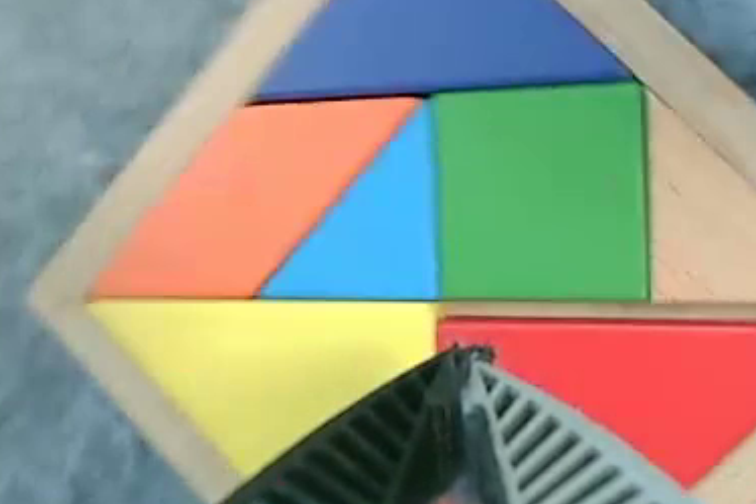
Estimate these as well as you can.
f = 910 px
Measuring sideways from the yellow triangle at column 259, row 371, which edge of the frame, right or left, could a ruler reach only in the longest distance?
[A] right [B] left
-> [A] right
If a laser pointer's dot moved from the yellow triangle at column 259, row 371 to the green square on a screen displaying this picture, would it travel right or left?
[A] right [B] left
-> [A] right
If a spotlight crossed the photo starting at the right edge, would it light the green square before or after lighting the centre?
[A] before [B] after
-> [A] before
